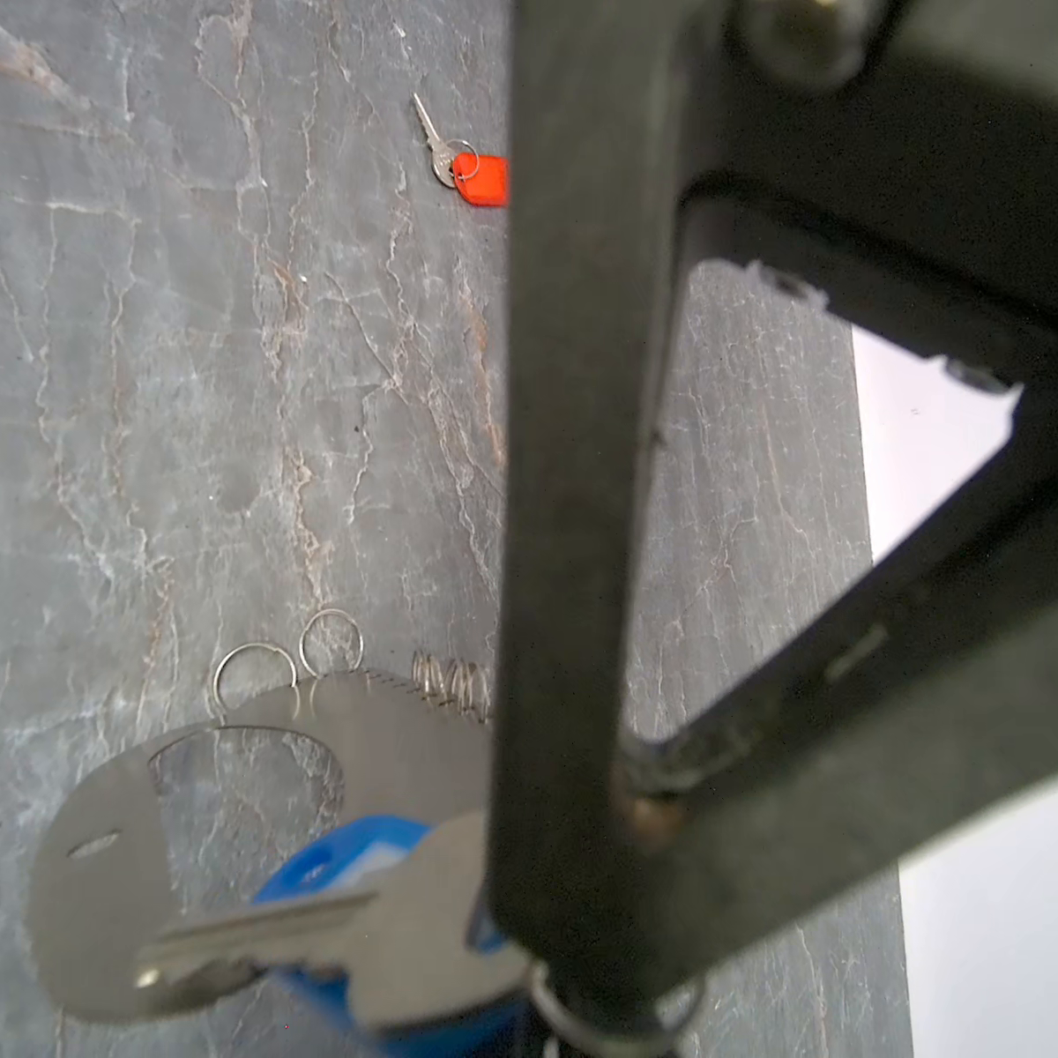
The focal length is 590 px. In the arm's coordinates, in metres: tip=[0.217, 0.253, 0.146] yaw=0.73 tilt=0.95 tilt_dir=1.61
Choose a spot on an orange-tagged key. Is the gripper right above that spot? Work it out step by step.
Orange-tagged key: at (473, 175)
Going straight down, the gripper lands at: (260, 747)
Gap right in the image ≈ 0.071 m
Gap up in the image ≈ 0.234 m
Image right, in the arm's axes = (cos(yaw), sin(yaw)) = (cos(0.73), sin(0.73)) = (0.745, 0.667)
Image up, in the arm's axes = (-sin(yaw), cos(yaw)) = (-0.667, 0.745)
Move = gap right * image right + gap up * image up = 0.071 * (0.745, 0.667) + 0.234 * (-0.667, 0.745) = (-0.103, 0.222) m
Target = tip + move = (0.217, 0.253) + (-0.103, 0.222) = (0.114, 0.475) m
Distance to move = sqrt((-0.103)^2 + 0.222^2) = 0.245 m
Lined up (within 0.02 m)? 0.245 >= 0.02, so no
